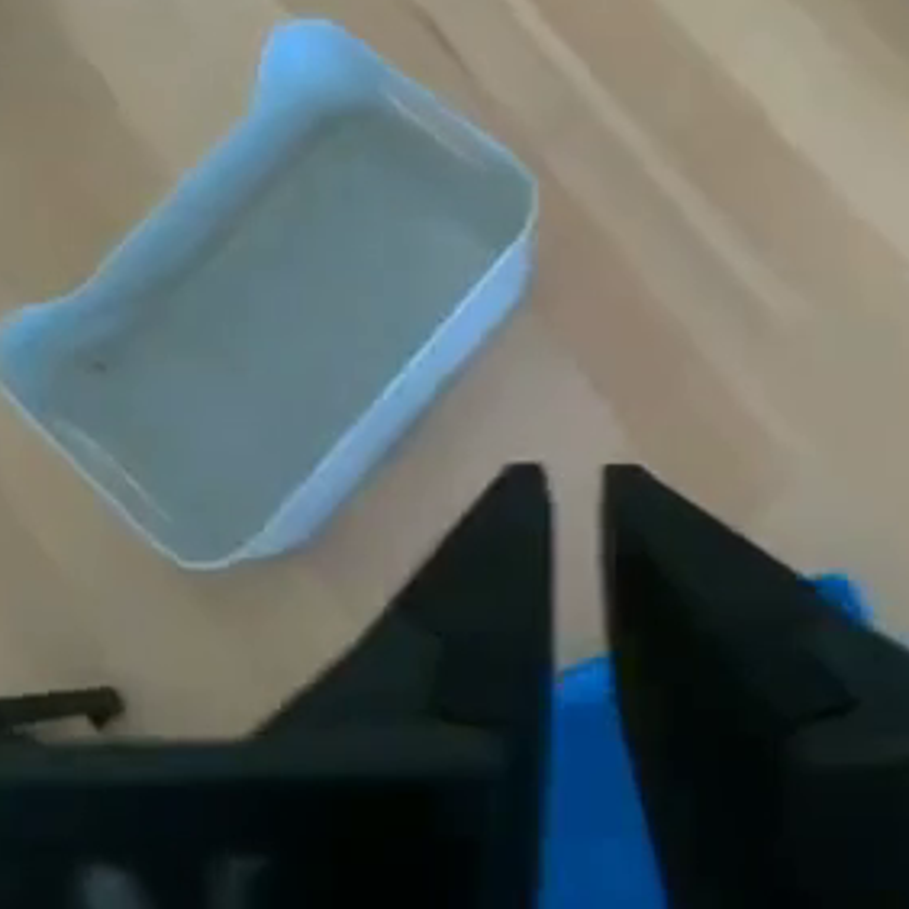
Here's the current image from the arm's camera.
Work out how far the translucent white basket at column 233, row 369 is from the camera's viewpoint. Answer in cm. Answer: I'd estimate 47.1 cm.
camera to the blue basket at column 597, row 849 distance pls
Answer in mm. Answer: 397 mm from the camera.
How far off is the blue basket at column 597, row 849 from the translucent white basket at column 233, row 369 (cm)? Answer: Looks like 25.1 cm.
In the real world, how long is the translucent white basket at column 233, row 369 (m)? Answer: 0.236 m, roughly.
